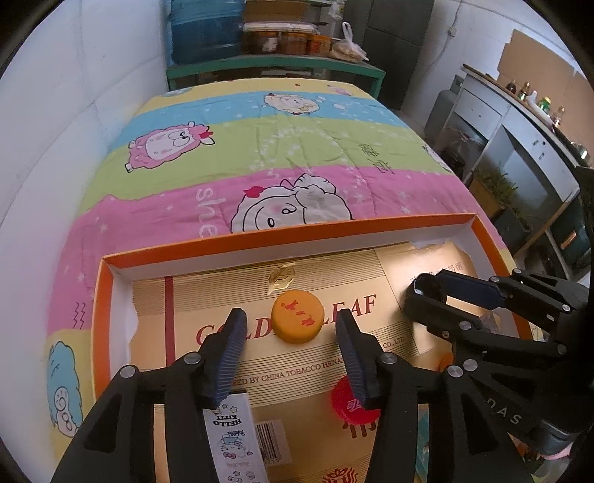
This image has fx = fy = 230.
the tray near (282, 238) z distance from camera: 132 millimetres
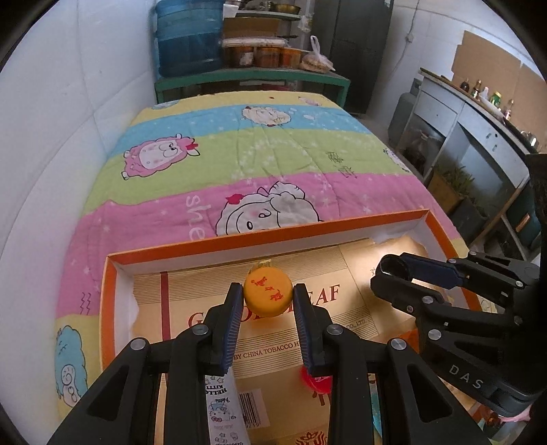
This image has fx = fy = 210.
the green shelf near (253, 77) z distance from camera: 637 millimetres
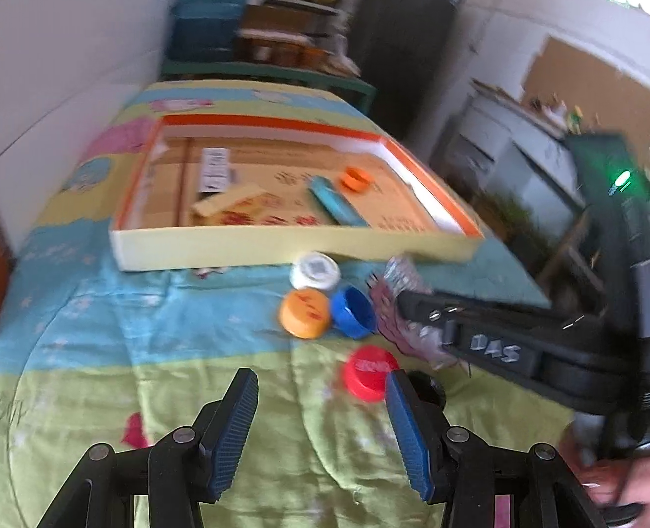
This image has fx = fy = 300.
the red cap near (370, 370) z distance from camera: 150 millimetres
